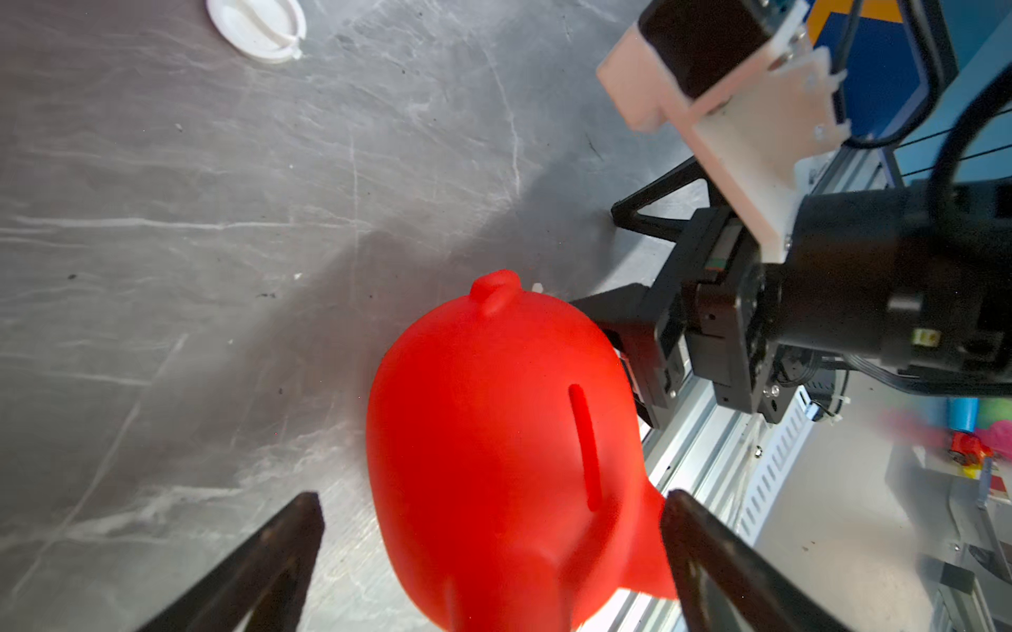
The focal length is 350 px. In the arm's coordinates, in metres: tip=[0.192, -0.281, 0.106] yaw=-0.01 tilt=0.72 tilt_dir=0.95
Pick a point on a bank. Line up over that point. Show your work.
Bank: at (493, 437)
Spot straight below the gripper: (495, 510)
Error right in the image ≈ -0.001 m
Error up in the image ≈ 0.019 m
Image right, in the arm's axes = (cos(yaw), sin(yaw)) = (cos(-0.01), sin(-0.01)) = (1.000, -0.010)
Image up, in the arm's axes = (-sin(yaw), cos(yaw)) = (0.010, 1.000)
Move = error right * image right + error up * image up = -0.001 * (1.000, -0.010) + 0.019 * (0.010, 1.000) = (-0.001, 0.019) m
Goal = tip + move = (0.192, -0.281) + (-0.001, 0.019) = (0.191, -0.262) m
Length of the move = sqrt((-0.001)^2 + 0.019^2) = 0.019 m
Lined up before the move (within 0.02 m)? 0.019 < 0.02, so yes
